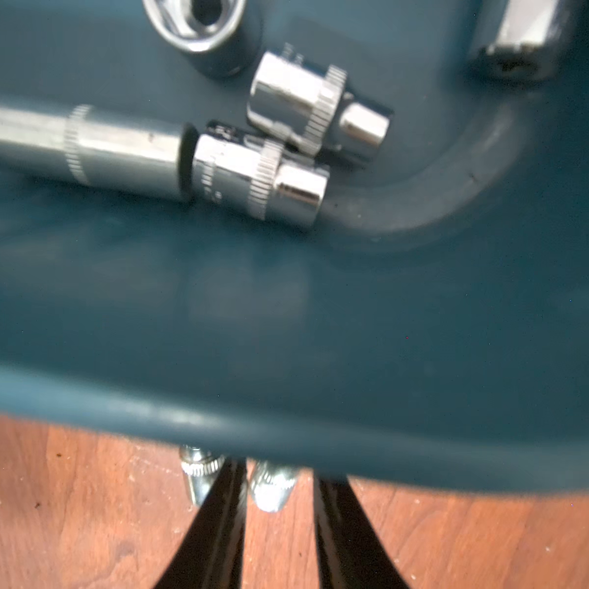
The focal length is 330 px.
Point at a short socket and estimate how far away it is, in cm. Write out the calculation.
Position in the image: (303, 107)
Opposite edges: (252, 80), (384, 138)
Span in pixels = √((384 − 252)² + (138 − 80)²) = 144 px
Real span ≈ 3.0 cm
Distance from the camera = focal length × real span / span in pixels = 330 × 3.0 / 144 = 6.9 cm
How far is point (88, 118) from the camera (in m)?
0.074
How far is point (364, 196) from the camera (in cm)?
8.5
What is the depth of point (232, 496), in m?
0.077
